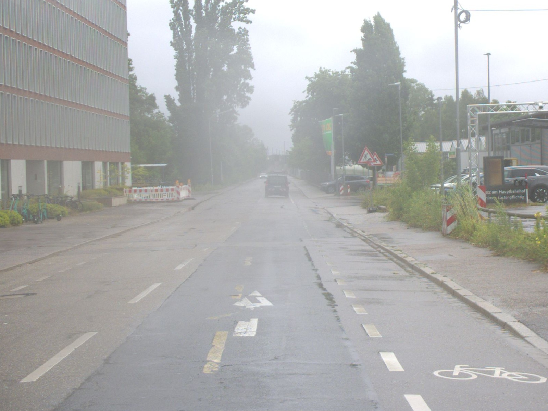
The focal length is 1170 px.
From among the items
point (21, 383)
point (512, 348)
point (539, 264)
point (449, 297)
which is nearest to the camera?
point (21, 383)

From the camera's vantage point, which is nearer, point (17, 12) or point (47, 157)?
point (17, 12)

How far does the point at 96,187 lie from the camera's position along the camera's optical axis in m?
79.0

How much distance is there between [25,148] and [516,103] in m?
42.3

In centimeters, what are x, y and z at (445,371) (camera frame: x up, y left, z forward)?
(-128, -133, 911)

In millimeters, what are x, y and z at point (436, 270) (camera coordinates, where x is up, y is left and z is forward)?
(-1072, -2685, 19381)

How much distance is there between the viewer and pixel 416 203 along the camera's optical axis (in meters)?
40.4

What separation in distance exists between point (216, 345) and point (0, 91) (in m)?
58.0

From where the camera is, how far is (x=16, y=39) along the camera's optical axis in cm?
6943

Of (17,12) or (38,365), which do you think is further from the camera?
(17,12)

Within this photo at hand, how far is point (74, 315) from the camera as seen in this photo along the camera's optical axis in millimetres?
12931

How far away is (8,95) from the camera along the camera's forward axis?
67.5m

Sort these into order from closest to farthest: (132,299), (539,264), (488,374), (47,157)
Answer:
1. (488,374)
2. (132,299)
3. (539,264)
4. (47,157)

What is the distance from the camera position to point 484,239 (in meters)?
26.3

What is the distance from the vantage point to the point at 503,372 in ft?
30.8

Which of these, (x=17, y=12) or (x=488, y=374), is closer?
(x=488, y=374)

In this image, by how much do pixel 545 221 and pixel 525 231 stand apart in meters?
2.20

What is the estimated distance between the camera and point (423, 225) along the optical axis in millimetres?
36352

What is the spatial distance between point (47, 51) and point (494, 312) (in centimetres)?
6620

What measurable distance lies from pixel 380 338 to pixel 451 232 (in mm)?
19037

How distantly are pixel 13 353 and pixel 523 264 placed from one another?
11.3 meters

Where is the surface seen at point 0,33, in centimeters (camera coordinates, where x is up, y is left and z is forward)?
(958, 1535, 6610)

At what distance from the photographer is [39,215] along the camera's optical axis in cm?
5286
